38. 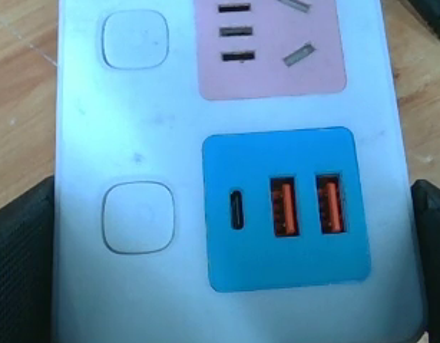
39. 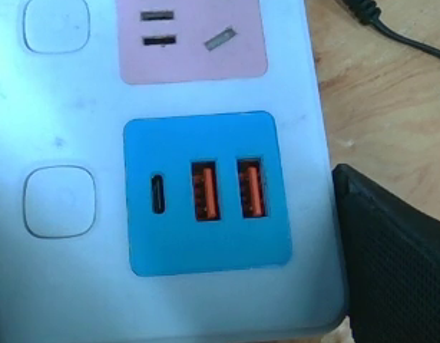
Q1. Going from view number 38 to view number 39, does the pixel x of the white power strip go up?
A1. no

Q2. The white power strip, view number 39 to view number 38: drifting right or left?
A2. right

